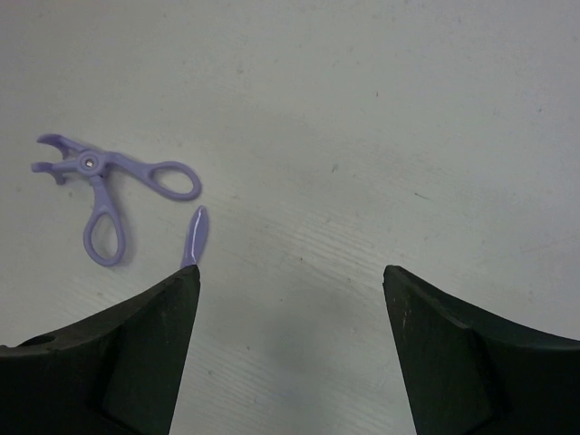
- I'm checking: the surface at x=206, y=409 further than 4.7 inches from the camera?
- Yes
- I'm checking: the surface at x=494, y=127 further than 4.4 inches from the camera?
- Yes
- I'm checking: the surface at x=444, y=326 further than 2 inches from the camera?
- Yes
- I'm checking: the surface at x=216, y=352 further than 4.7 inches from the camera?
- Yes
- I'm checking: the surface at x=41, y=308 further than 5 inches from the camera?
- Yes
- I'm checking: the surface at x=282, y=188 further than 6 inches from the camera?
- Yes
